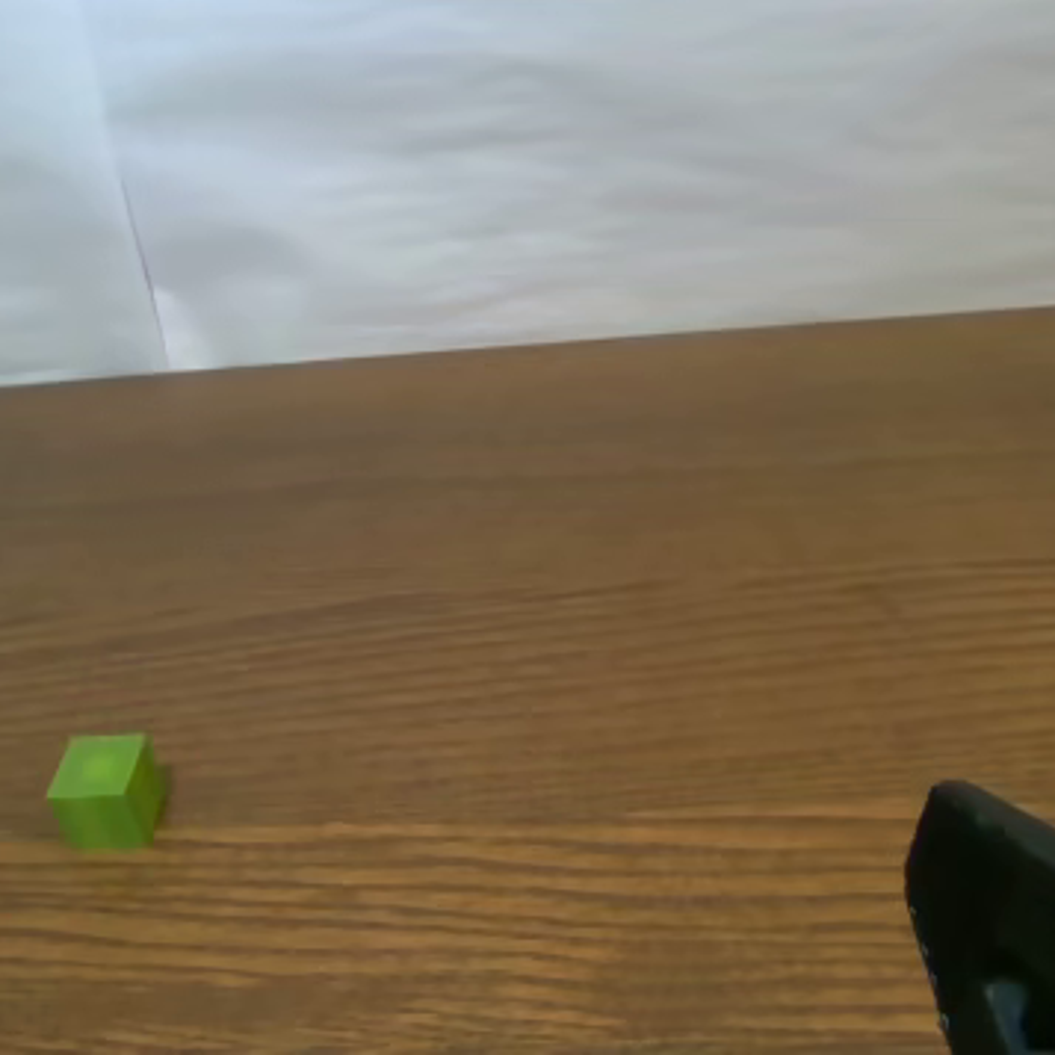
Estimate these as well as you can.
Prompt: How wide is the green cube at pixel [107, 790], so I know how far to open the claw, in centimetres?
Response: 3.6 centimetres

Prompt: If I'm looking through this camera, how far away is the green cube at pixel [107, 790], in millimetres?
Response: 304 millimetres

